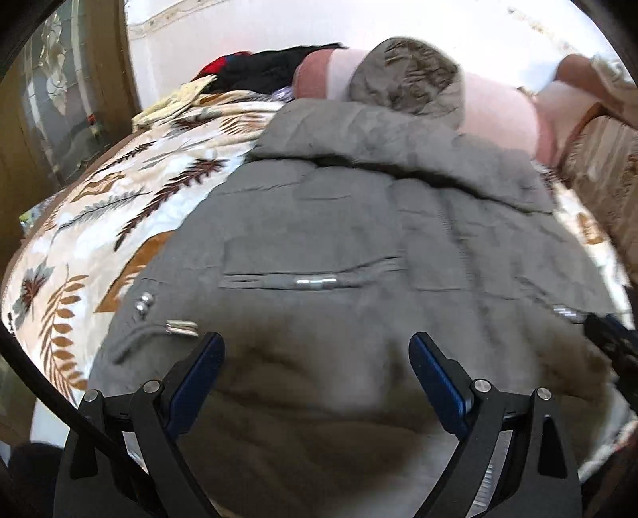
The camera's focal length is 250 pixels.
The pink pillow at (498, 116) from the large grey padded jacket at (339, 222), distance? 63.7 centimetres
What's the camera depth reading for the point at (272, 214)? 21.7 centimetres
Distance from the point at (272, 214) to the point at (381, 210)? 10.1 centimetres
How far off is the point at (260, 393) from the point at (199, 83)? 90.9 centimetres
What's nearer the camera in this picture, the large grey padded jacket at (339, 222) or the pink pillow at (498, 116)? The large grey padded jacket
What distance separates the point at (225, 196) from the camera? 23.4 centimetres
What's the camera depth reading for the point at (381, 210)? 22.2 centimetres
